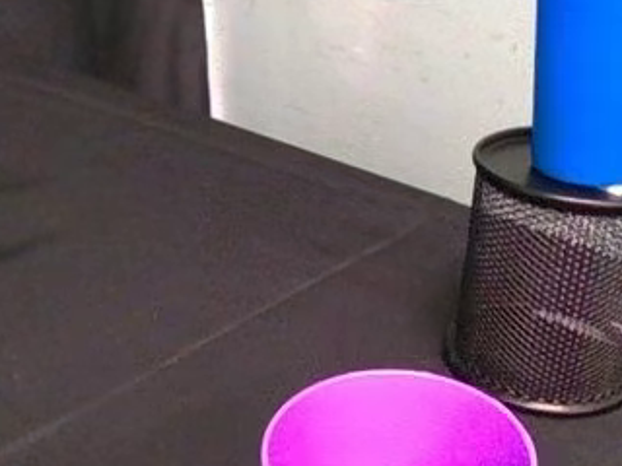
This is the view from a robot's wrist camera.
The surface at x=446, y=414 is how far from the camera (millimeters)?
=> 203 mm
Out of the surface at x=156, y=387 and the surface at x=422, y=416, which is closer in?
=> The surface at x=422, y=416
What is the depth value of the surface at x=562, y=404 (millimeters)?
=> 313 mm
